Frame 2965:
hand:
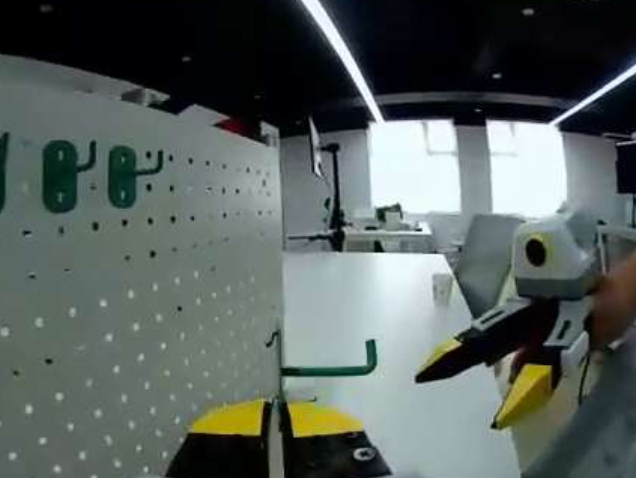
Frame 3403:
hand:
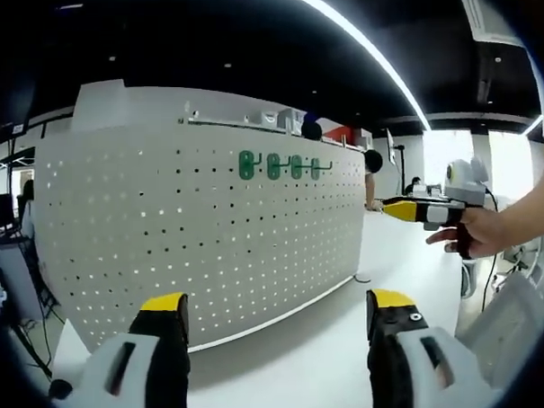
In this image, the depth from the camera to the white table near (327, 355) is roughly two hundred forty-three millimetres.
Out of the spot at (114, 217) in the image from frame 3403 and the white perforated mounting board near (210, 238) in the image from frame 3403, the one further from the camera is the white perforated mounting board near (210, 238) in the image from frame 3403.
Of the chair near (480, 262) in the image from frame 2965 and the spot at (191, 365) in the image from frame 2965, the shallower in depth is the spot at (191, 365) in the image from frame 2965.
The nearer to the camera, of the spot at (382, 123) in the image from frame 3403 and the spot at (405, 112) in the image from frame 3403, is the spot at (405, 112) in the image from frame 3403.
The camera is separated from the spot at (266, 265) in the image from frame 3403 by three hundred twenty-five millimetres.
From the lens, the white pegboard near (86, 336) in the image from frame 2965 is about one hundred fifty-eight millimetres away.
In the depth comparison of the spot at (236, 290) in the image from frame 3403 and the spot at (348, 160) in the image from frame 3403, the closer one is the spot at (236, 290) in the image from frame 3403.
